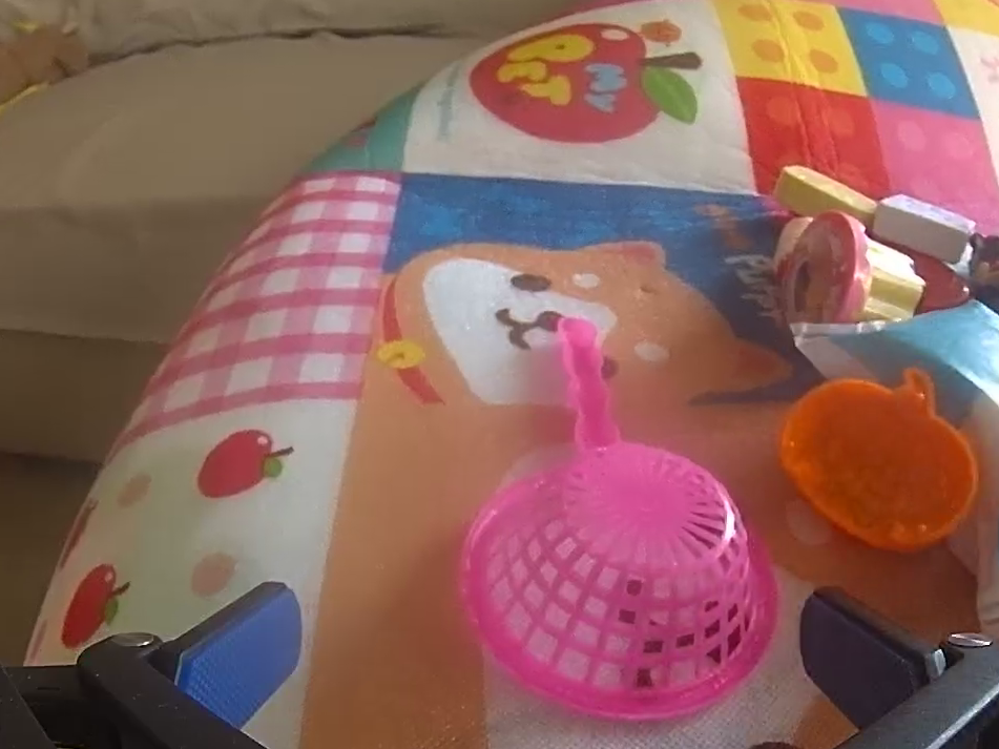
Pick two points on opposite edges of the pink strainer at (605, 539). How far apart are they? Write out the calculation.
Physical size ≈ 6.9 cm
Endpoints: (479, 643), (697, 465)
Apparent size = sqrt((697 - 479)^2 + (643 - 465)^2) = 281 px
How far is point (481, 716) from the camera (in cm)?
16.7
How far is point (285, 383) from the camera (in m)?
0.267
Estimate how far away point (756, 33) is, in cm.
48.3
